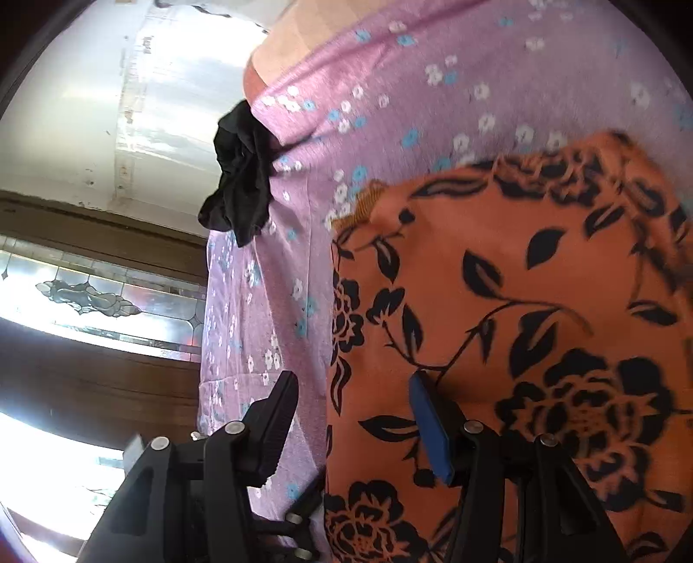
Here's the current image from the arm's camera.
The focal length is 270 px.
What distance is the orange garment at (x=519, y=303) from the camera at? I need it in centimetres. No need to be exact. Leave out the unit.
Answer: 10
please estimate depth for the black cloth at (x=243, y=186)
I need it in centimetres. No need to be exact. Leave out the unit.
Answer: 47
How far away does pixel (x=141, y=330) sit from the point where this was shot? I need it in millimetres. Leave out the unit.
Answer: 836
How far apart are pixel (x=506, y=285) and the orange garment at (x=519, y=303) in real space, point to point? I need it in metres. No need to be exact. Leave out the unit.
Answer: 0.01
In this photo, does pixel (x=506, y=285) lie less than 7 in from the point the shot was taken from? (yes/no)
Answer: Yes
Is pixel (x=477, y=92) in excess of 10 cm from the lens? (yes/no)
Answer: Yes
